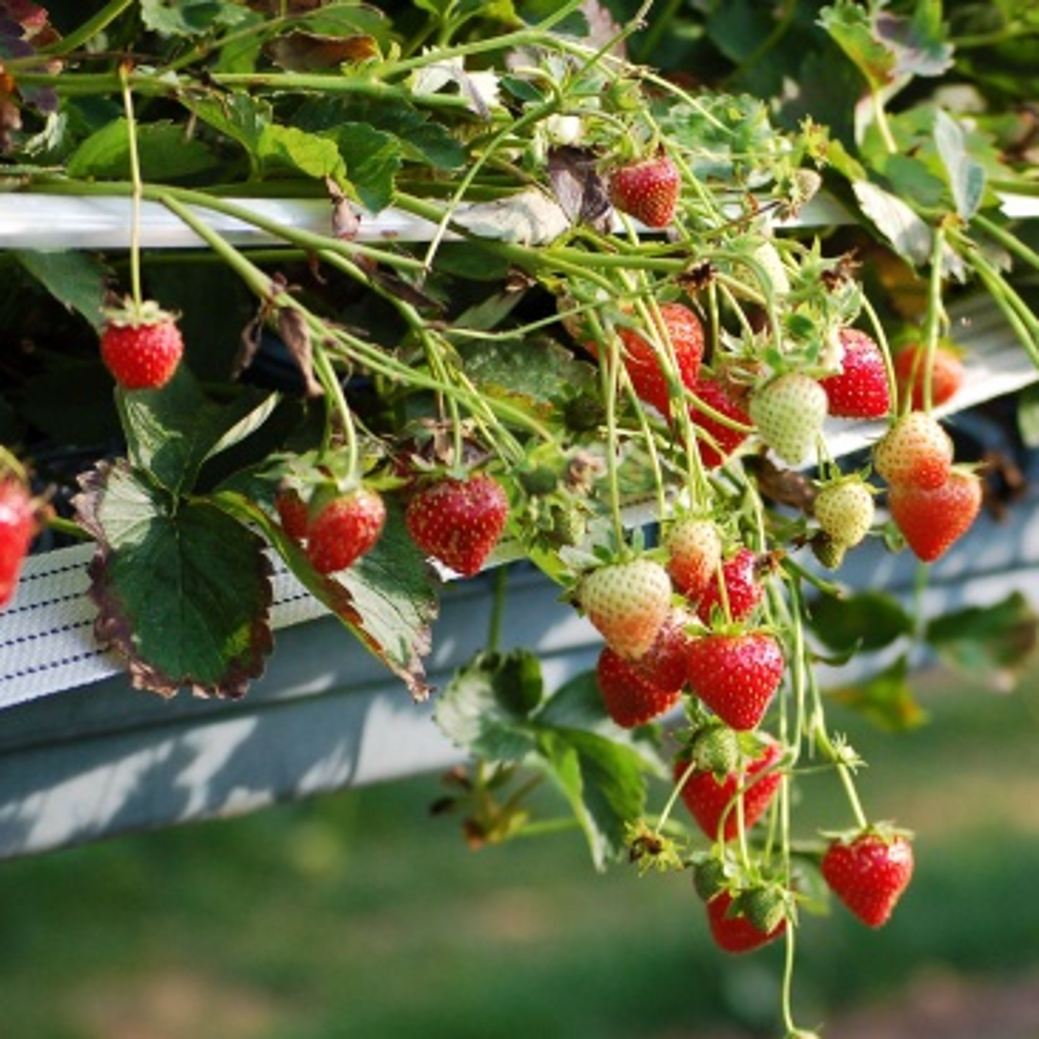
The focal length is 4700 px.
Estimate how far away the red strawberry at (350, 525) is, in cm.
140.5
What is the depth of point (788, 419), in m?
1.431
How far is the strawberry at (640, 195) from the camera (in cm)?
145.9
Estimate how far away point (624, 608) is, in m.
1.436
